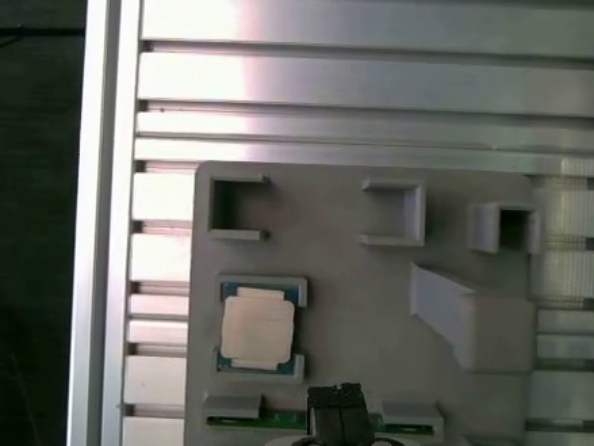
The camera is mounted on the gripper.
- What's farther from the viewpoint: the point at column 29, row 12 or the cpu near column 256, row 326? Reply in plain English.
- The point at column 29, row 12, it's more distant.
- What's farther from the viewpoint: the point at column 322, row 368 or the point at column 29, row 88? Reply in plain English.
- The point at column 29, row 88, it's more distant.
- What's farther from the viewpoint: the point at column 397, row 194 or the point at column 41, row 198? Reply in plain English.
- The point at column 41, row 198, it's more distant.
